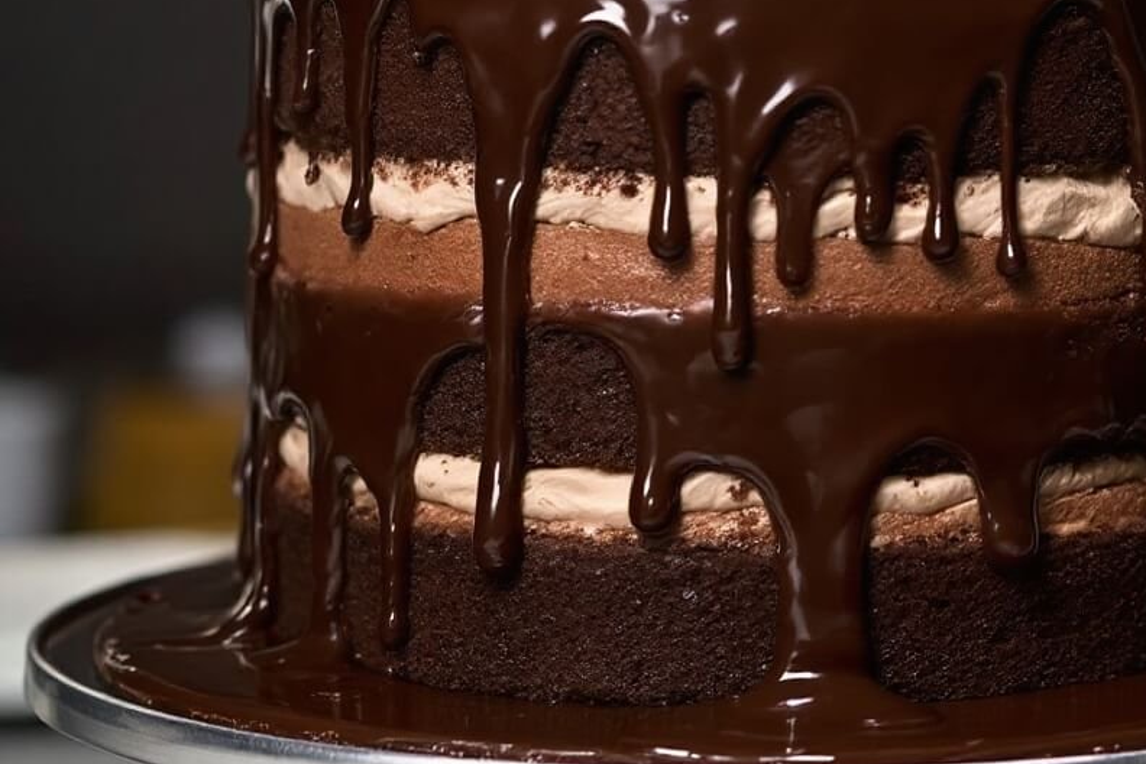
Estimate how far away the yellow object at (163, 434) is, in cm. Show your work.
Endpoints: (198, 312), (197, 530)
Actual span ≈ 7.0 cm
Span in the image = √((198 - 197)² + (530 - 312)²) = 218 px
Focal length ≈ 5520 px
Distance = focal length · actual span / span in the image = 5520 · 7.0 / 218 = 177.2 cm
